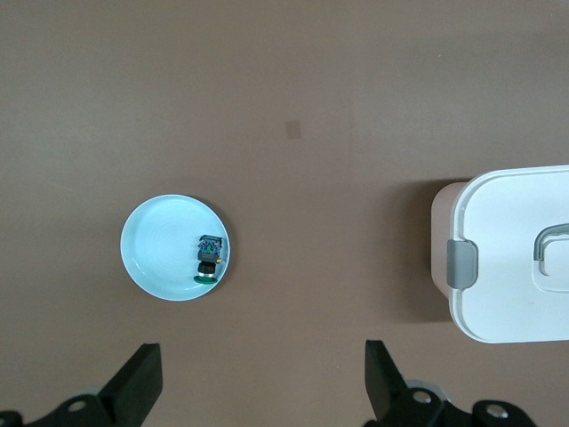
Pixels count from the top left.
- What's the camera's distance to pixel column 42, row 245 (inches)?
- 23.6 in
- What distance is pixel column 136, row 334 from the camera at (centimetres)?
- 62.4 cm
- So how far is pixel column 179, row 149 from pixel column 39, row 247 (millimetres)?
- 305 mm
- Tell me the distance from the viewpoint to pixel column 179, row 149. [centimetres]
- 57.6 cm
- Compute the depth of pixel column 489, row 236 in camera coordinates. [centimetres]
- 43.9 cm
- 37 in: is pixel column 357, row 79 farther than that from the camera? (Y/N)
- N
